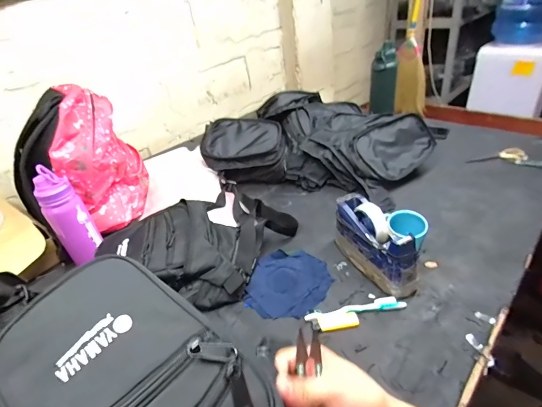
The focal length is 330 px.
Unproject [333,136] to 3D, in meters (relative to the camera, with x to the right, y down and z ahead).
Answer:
(0.176, -0.188, 0.916)

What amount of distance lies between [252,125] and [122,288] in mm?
785

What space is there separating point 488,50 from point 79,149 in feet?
6.15

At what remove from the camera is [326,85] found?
1.90 meters

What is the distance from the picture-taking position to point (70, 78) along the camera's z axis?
106.7 cm

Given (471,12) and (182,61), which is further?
(471,12)

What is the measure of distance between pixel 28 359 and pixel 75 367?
0.04 metres

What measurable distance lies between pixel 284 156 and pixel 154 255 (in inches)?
19.12

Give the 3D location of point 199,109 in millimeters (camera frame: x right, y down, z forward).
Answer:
(-309, -410, 1413)

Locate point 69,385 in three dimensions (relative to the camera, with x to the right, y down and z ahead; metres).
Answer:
(-0.153, 0.138, 0.247)

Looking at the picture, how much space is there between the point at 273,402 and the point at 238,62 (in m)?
1.45

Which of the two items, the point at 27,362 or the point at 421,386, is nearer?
the point at 27,362

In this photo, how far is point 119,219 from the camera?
87.6 cm

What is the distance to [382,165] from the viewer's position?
898mm

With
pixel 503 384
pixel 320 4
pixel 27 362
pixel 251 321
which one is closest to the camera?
pixel 27 362

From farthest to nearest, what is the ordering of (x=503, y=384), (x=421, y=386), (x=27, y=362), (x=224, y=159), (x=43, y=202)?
(x=503, y=384) > (x=224, y=159) > (x=43, y=202) > (x=421, y=386) > (x=27, y=362)

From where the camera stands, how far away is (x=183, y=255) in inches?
25.32

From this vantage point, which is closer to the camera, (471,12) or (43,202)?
(43,202)

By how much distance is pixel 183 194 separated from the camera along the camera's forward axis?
37.05 inches

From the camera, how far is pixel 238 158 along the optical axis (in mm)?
953

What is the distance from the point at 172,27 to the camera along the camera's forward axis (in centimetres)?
123.1

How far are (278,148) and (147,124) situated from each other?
629mm

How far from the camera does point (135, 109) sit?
1.24 m
